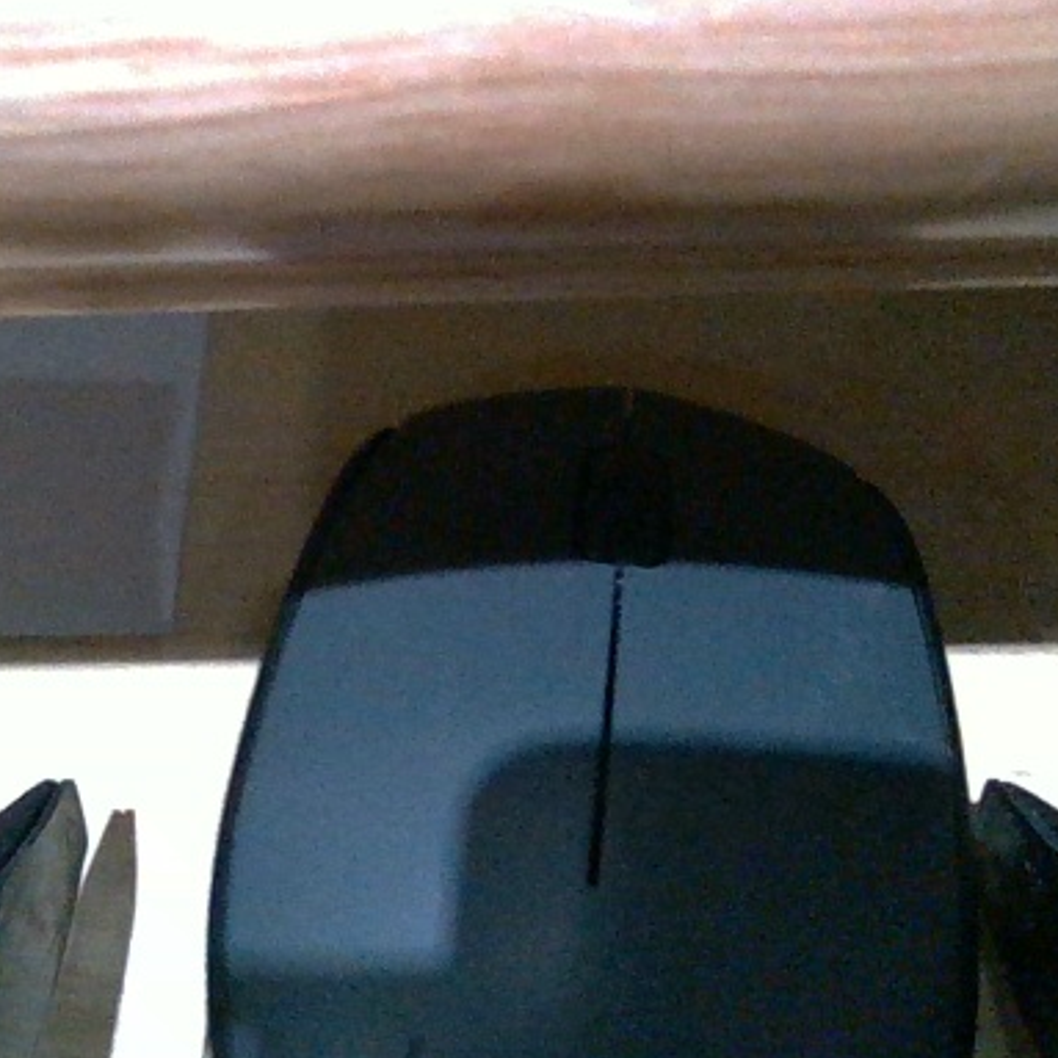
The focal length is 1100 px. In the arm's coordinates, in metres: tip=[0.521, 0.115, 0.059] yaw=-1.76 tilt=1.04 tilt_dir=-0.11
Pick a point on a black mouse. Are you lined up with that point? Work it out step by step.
Black mouse: pixel (592, 808)
Going straight down, the gripper lands at: (498, 815)
Offset right in the picture ≈ 0.007 m
Offset up in the picture ≈ -0.004 m
Picture right, in the arm's axes = (cos(yaw), sin(yaw)) = (cos(-1.76), sin(-1.76)) = (-0.188, -0.982)
Picture up, in the arm's axes = (-sin(yaw), cos(yaw)) = (0.982, -0.188)
Move = offset right × picture right + offset up × picture up = 0.007 × (-0.188, -0.982) + (-0.004) × (0.982, -0.188) = (-0.005, -0.006) m
Goal = tip + move = (0.521, 0.115) + (-0.005, -0.006) = (0.516, 0.109) m
Length of the move = √((-0.005)² + (-0.006)²) = 0.008 m
Lined up (within 0.02 m)? 0.008 < 0.02, so yes
